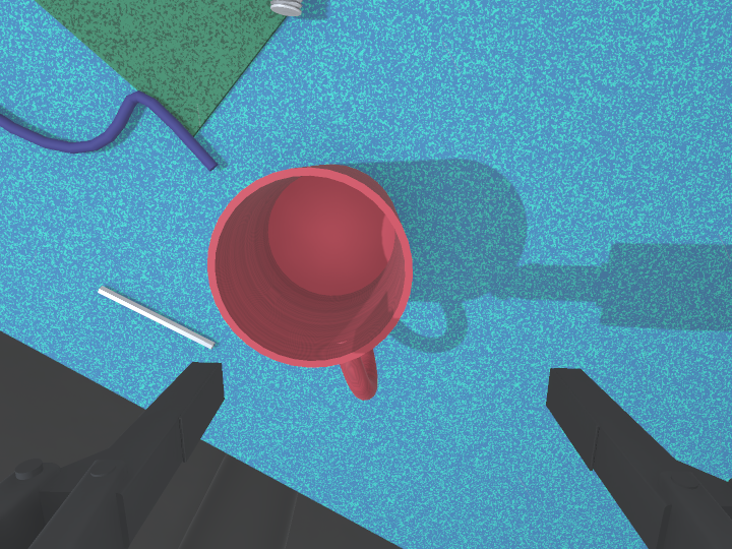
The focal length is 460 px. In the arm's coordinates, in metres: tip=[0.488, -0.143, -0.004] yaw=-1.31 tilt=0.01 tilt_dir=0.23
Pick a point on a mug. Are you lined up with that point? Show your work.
Mug: at (312, 269)
Where the gripper would land: (382, 335)
Offset right in the picture ~ -0.040 m
Offset up in the picture ~ 0.005 m
Picture right, in the arm's axes = (cos(yaw), sin(yaw)) = (cos(-1.31), sin(-1.31)) = (0.258, -0.966)
Picture up, in the arm's axes = (-sin(yaw), cos(yaw)) = (0.966, 0.258)
Move = offset right * picture right + offset up * picture up = -0.040 * (0.258, -0.966) + 0.005 * (0.966, 0.258) = (-0.005, 0.040) m
Target = tip + move = (0.488, -0.143) + (-0.005, 0.040) = (0.483, -0.103) m
Length of the move = sqrt((-0.005)**2 + 0.040**2) = 0.040 m
Lined up (within 0.02 m)? 0.040 >= 0.02, so no
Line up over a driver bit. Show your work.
Driver bit: at (156, 317)
Where the gripper would land: (382, 335)
Offset right in the picture ~ -0.137 m
Offset up in the picture ~ -0.026 m, after correcting for the viewing angle (in raw pixels, the point is above the landing spot)
Picture right, in the arm's axes = (cos(yaw), sin(yaw)) = (cos(-1.31), sin(-1.31)) = (0.258, -0.966)
Picture up, in the arm's axes = (-sin(yaw), cos(yaw)) = (0.966, 0.258)
Move = offset right * picture right + offset up * picture up = -0.137 * (0.258, -0.966) + (-0.026) * (0.966, 0.258) = (-0.060, 0.126) m
Target = tip + move = (0.488, -0.143) + (-0.060, 0.126) = (0.428, -0.017) m
Length of the move = sqrt((-0.060)**2 + 0.126**2) = 0.140 m
Lined up before moving (within 0.02 m)? 0.140 >= 0.02, so no
